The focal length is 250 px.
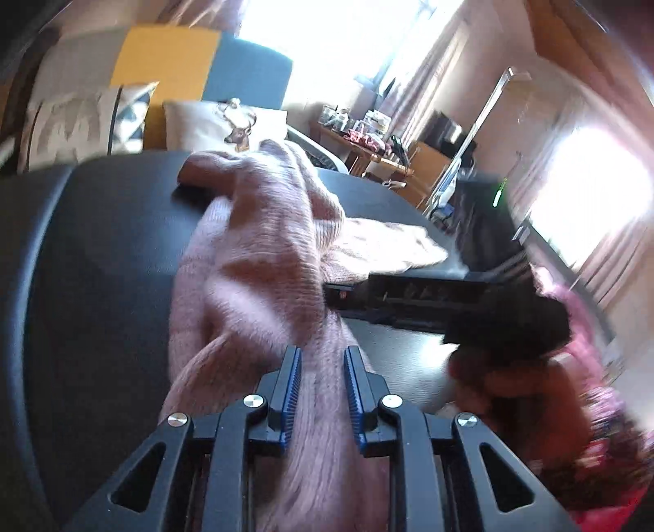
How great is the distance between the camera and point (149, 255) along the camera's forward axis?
21.1cm

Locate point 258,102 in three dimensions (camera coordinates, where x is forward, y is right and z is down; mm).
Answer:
(816, -258, -760)

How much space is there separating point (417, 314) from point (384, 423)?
6.3 cm

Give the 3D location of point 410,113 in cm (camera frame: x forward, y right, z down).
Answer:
(132.5, 60.2, -115.9)

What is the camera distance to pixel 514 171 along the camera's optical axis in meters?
1.93

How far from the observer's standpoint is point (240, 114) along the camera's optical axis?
0.71 meters

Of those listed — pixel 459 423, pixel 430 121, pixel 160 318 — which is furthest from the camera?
pixel 430 121

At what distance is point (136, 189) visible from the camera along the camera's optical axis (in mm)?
269

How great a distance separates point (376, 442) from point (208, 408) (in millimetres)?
80

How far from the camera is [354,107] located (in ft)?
4.43

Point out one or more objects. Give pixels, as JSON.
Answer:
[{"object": "dark matte tabletop", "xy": [102, 254]}]

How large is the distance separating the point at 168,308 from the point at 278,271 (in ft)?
0.37

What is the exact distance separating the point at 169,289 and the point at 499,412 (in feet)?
0.90

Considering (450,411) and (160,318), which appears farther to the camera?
(160,318)

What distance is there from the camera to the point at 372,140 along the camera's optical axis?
3.884 ft

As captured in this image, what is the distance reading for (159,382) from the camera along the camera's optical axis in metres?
0.14

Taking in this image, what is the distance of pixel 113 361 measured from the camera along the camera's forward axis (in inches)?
5.18
